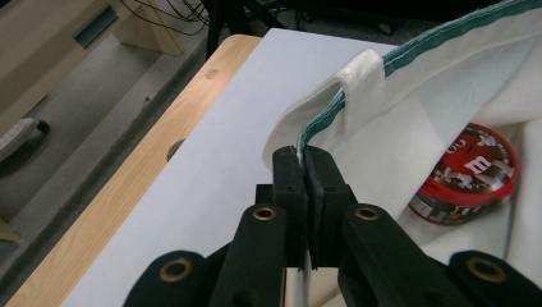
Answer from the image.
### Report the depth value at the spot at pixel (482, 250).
21.0 cm.

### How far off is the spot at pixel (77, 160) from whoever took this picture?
134.0 cm.

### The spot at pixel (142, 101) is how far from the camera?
143.7 cm.

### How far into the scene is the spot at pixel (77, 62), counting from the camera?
116.4 cm.

